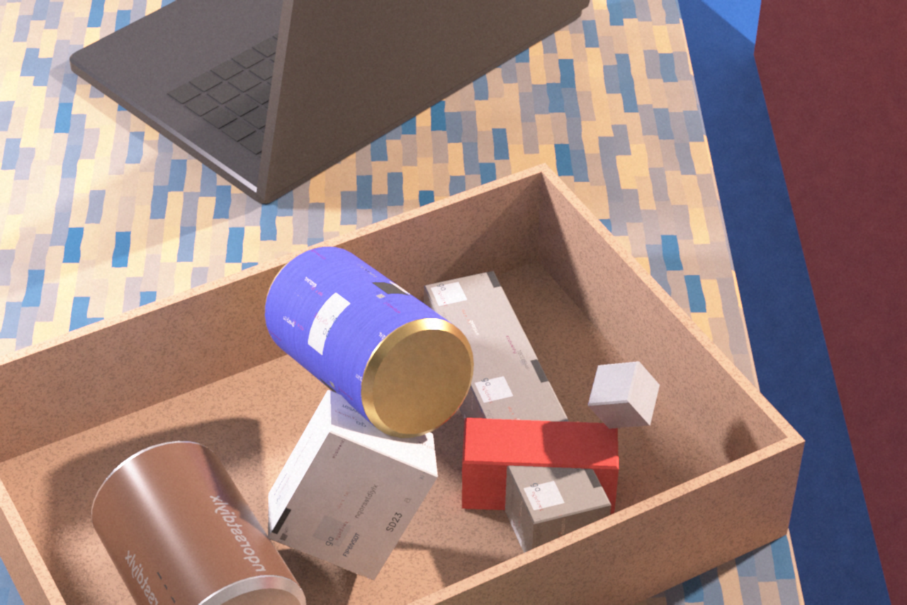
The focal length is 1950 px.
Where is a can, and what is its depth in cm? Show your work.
Pixel: (369, 341)
Opposite edges: (331, 389), (405, 291)
Apparent span = sqrt((405 - 331)^2 + (389 - 291)^2) = 123 px
Real span: about 6.4 cm
Distance from the camera = focal length * real span / apparent span = 1950 * 6.4 / 123 = 101.5 cm
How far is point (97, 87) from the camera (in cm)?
134.5
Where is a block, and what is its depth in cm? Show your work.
Pixel: (533, 450)
Opposite edges: (462, 463), (618, 468)
Apparent span = sqrt((618 - 462)^2 + (468 - 463)^2) = 156 px
Real span: about 8.3 cm
Distance from the camera = focal length * real span / apparent span = 1950 * 8.3 / 156 = 103.8 cm
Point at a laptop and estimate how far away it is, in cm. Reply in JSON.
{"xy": [317, 78], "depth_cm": 119.4}
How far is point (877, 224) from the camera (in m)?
2.225
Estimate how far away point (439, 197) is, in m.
1.269
